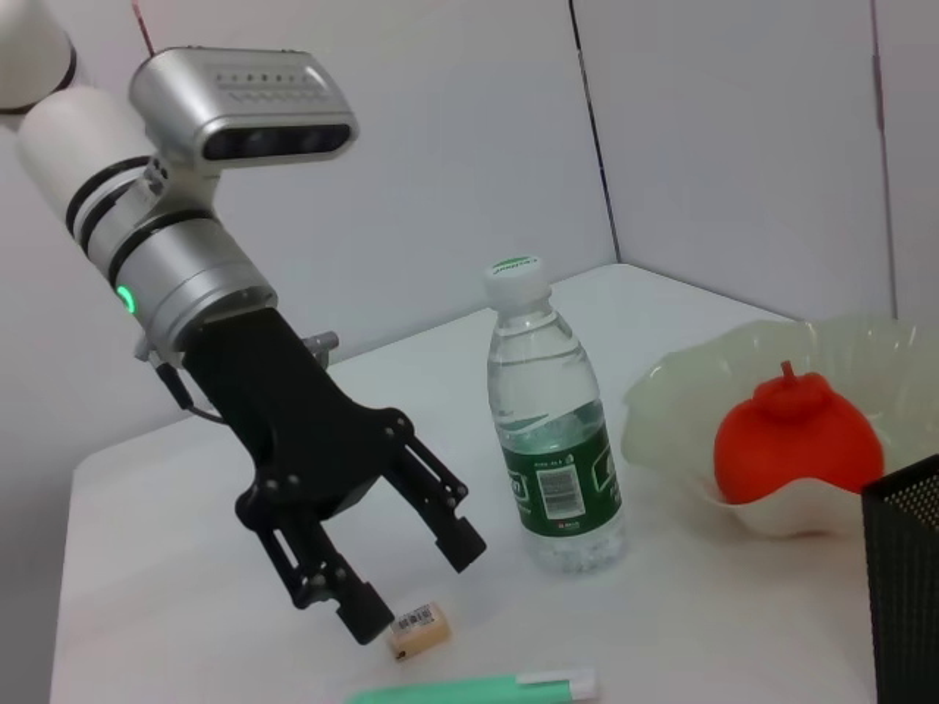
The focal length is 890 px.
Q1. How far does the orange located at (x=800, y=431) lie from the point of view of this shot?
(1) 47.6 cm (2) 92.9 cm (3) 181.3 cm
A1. 1

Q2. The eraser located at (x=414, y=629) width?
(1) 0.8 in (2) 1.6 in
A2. 1

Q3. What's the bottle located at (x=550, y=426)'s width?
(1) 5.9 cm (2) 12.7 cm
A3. 1

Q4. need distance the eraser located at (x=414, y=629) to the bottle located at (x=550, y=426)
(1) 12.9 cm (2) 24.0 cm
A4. 1

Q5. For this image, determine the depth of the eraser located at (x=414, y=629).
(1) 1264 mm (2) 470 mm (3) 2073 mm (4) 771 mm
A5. 2

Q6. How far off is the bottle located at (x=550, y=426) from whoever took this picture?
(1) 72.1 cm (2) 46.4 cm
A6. 2

